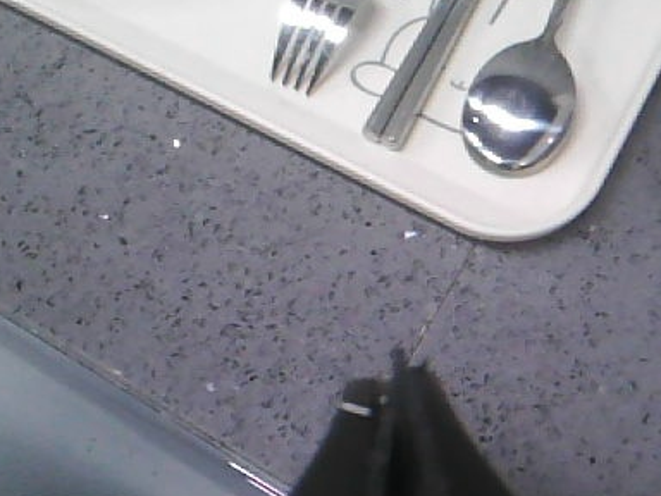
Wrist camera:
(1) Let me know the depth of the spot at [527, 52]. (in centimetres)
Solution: 28.7 cm
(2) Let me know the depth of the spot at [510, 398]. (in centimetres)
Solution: 25.5 cm
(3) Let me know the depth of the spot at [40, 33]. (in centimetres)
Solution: 32.1 cm
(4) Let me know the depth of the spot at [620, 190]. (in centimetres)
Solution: 27.9 cm
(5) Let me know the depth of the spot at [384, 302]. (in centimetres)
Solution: 27.0 cm
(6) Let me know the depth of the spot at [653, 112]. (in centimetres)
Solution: 28.9 cm
